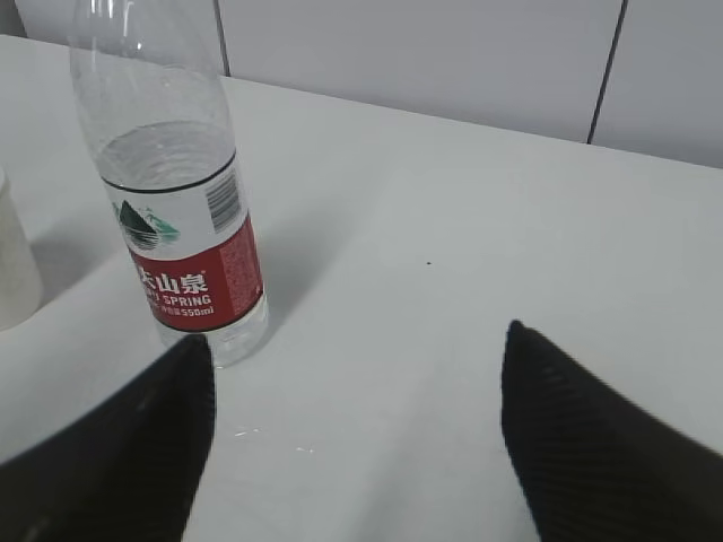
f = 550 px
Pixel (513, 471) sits 262 mm from the camera.
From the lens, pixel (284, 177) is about 479 mm away.
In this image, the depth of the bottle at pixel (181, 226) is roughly 249 mm.
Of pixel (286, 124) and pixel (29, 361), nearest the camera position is pixel (29, 361).
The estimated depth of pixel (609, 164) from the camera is 480 mm.
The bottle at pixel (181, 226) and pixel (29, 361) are 155 mm apart.
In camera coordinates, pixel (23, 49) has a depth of 768 mm.
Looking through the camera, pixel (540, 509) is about 102 mm away.
